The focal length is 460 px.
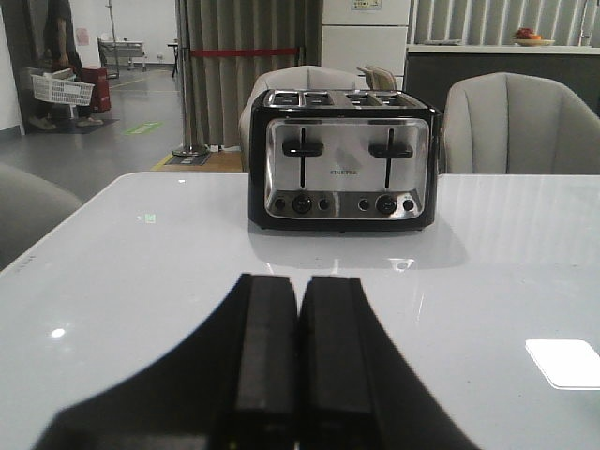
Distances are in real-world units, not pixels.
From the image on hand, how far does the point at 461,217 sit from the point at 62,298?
1.832 feet

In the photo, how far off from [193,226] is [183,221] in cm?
2.5

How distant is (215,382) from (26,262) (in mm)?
592

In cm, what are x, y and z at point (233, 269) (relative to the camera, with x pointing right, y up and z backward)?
(-8.0, -7.9, -55.2)

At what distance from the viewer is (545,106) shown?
135.6 centimetres

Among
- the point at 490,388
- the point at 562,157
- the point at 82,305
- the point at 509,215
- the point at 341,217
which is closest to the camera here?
the point at 490,388

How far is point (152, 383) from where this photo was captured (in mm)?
69

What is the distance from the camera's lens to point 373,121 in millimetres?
596

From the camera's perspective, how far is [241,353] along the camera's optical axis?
0.08 metres

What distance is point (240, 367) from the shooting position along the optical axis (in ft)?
0.26

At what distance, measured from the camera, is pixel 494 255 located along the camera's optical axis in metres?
0.59

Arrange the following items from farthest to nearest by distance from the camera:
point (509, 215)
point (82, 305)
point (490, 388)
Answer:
point (509, 215)
point (82, 305)
point (490, 388)

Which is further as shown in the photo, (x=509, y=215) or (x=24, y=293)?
(x=509, y=215)

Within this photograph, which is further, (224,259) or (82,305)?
(224,259)

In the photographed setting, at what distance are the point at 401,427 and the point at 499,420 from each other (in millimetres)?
329

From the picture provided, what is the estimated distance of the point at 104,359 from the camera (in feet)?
1.31

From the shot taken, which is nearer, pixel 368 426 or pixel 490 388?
pixel 368 426

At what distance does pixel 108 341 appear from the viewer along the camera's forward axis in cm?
42.2

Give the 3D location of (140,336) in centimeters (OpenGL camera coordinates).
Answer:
(-14.9, -12.3, -43.0)

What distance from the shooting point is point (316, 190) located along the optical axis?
2.058 feet

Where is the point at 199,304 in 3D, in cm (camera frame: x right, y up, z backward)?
(-10.6, -10.5, -48.2)

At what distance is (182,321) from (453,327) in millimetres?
263

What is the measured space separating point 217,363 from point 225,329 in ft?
0.04
